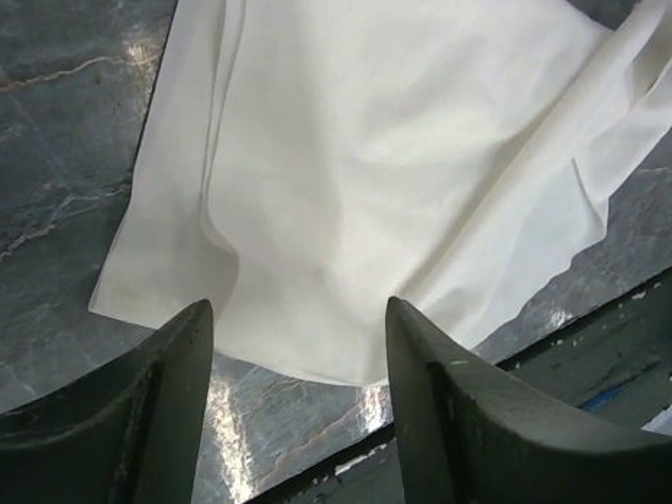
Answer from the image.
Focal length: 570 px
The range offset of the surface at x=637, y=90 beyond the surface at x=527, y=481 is 7 inches.
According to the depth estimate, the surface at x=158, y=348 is 4 inches from the camera.
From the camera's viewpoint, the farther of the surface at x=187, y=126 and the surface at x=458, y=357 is the surface at x=187, y=126.
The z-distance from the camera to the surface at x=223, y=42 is 6 inches.
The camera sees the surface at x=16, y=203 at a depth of 5 inches.
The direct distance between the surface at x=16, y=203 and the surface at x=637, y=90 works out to 9 inches.
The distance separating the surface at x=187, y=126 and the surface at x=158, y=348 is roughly 3 inches.
